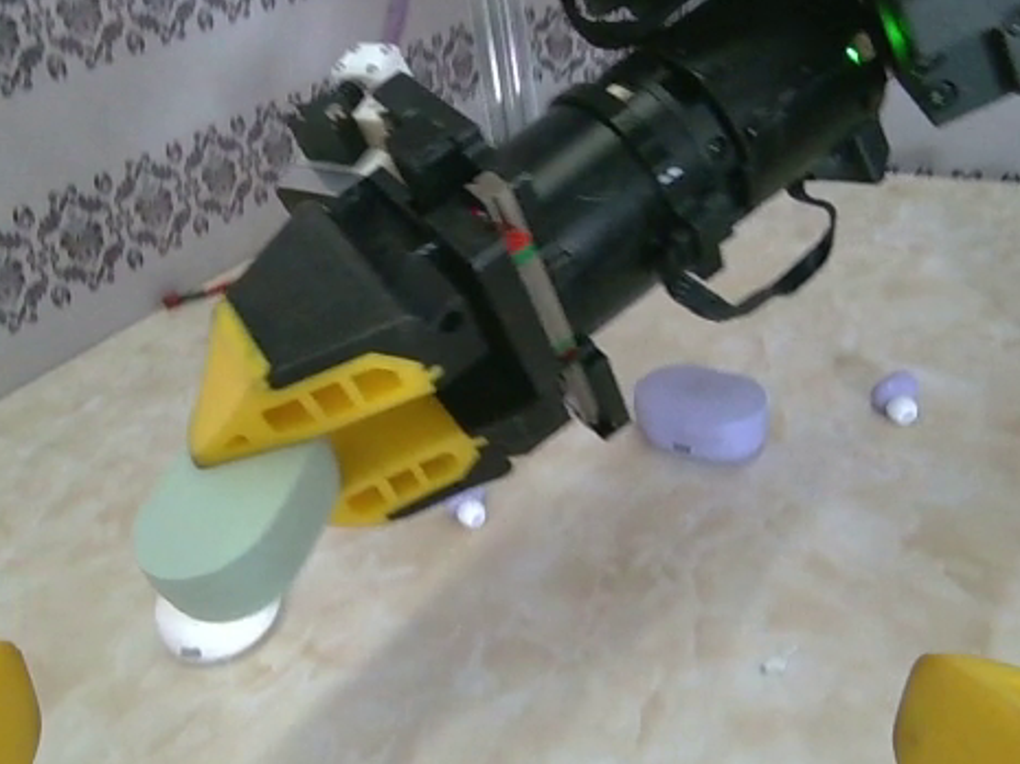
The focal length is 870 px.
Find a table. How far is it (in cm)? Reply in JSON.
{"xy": [648, 725], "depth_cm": 27.7}
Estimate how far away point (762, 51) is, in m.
0.216
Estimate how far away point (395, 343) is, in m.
0.193
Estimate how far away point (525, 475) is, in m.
0.395
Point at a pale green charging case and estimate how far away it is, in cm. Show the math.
Position in the image: (231, 532)
Edge pixels: (136, 547), (325, 524)
Apparent span = sqrt((325 - 136)^2 + (547 - 524)^2) = 190 px
Actual span ≈ 4.5 cm
Distance = focal length * actual span / apparent span = 870 * 4.5 / 190 = 20.6 cm
